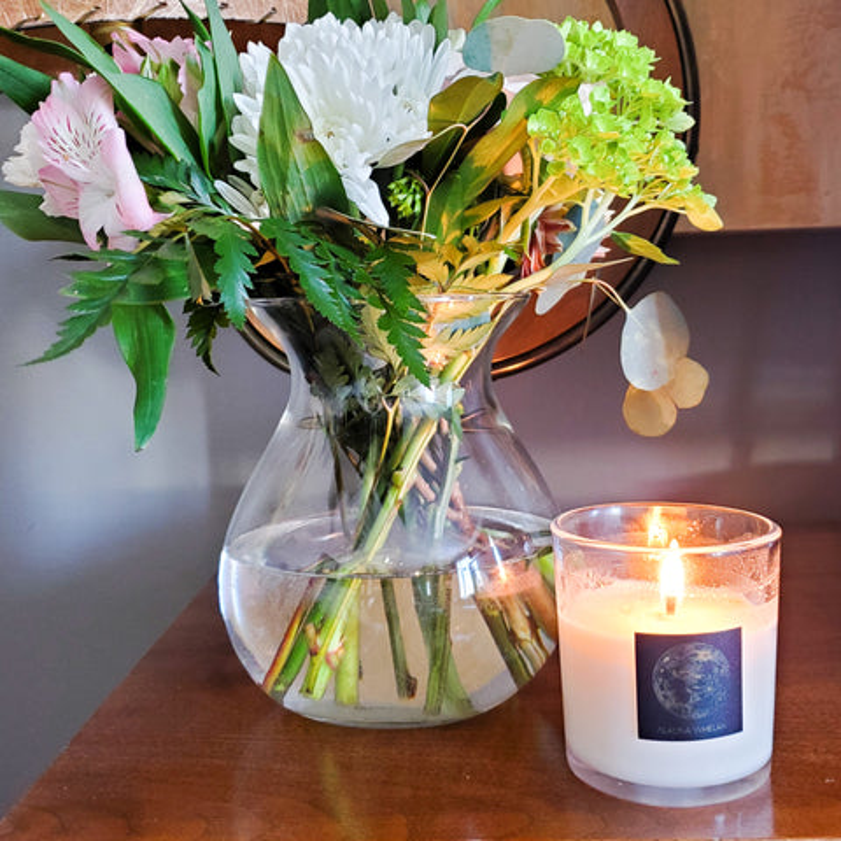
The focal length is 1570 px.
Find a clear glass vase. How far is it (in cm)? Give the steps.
Position in the image: (391, 530)
Edge pixels: (388, 726), (426, 298)
Size in the image = √((426 - 388)² + (726 - 298)²) = 430 px
True size ≈ 18.5 cm
Distance = focal length × true size / size in the image = 1570 × 18.5 / 430 = 67.5 cm
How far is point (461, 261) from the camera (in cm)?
66.1
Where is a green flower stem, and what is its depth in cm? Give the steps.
Position in the image: (379, 535)
Edge pixels: (305, 692), (466, 353)
Size in the image = √((466 - 305)² + (692 - 353)²) = 375 px
True size ≈ 16.0 cm
Distance = focal length × true size / size in the image = 1570 × 16.0 / 375 = 67.0 cm
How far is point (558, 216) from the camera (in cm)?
69.2
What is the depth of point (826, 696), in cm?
72.1
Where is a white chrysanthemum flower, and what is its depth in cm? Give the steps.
Position in the image: (351, 95)
Edge pixels: (235, 118), (444, 81)
Size in the image = √((444 - 235)² + (118 - 81)²) = 212 px
True size ≈ 8.1 cm
Distance = focal length × true size / size in the image = 1570 × 8.1 / 212 = 60.0 cm
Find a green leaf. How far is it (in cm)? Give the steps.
Position in the image: (491, 156)
Edge pixels: (430, 232), (556, 77)
Size in the image = √((556 - 430)² + (232 - 77)²) = 200 px
True size ≈ 8.1 cm
Distance = focal length × true size / size in the image = 1570 × 8.1 / 200 = 63.6 cm
